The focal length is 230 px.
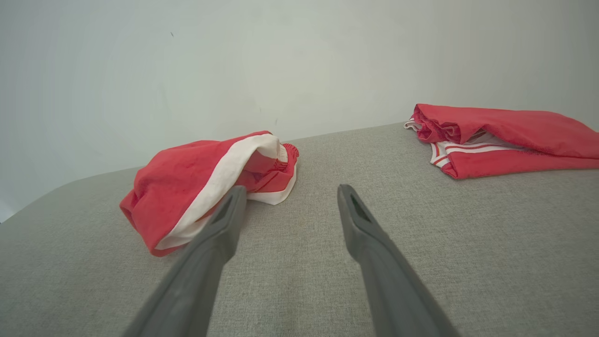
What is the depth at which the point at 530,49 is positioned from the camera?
0.476m

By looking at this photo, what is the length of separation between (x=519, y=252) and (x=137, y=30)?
765 mm

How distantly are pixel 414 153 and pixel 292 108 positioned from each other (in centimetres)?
35.9

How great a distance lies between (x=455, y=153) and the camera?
0.254 meters

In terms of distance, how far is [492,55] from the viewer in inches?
19.29

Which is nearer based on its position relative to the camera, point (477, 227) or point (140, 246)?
point (477, 227)

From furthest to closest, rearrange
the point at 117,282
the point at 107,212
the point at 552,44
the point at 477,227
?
the point at 552,44, the point at 107,212, the point at 117,282, the point at 477,227

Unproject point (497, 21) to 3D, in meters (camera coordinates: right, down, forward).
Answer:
(0.415, -0.347, 0.458)

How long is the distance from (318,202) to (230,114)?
0.449 metres

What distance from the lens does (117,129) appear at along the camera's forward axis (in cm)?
64.4

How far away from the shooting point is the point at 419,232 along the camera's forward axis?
7.89 inches

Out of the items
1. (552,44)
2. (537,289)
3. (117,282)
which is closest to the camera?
(537,289)

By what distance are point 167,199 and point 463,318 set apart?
0.248 m

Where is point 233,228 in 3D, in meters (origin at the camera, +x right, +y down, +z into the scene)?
(-0.026, 0.016, 0.089)

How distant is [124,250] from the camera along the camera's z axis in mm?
253

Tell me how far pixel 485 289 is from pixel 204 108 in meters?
0.644

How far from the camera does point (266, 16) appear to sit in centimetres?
48.6

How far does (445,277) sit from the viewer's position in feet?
0.547

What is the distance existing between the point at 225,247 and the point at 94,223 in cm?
34.4

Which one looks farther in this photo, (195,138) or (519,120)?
(195,138)

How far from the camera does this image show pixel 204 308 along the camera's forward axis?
0.213ft

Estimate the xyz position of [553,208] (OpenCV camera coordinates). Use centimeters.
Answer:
(22.7, 2.0, 19.6)

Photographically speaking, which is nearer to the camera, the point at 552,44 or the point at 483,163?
the point at 483,163
